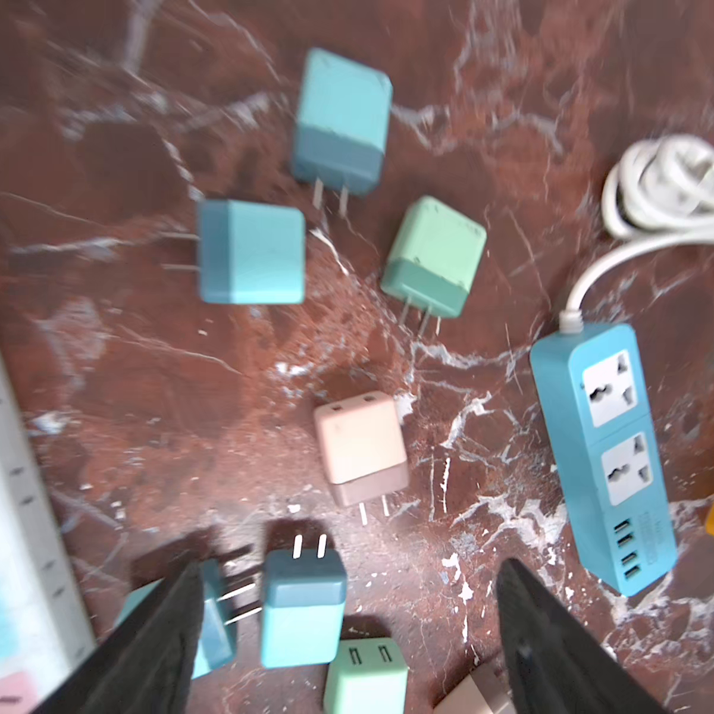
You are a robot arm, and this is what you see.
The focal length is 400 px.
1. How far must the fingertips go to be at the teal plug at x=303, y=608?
About 126 millimetres.
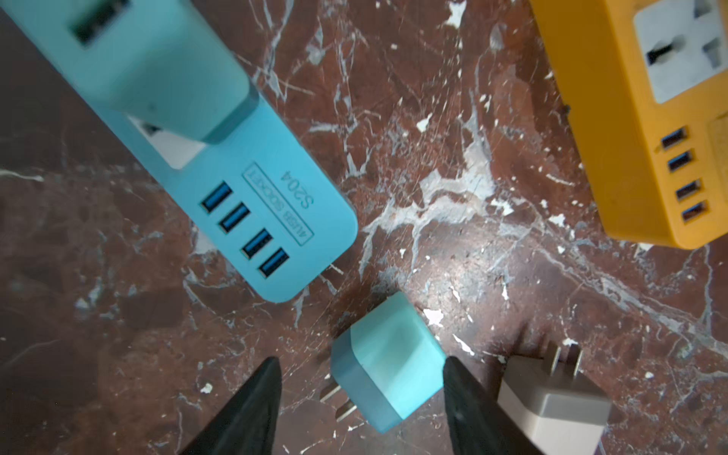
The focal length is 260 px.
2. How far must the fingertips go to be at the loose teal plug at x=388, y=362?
About 25 millimetres.
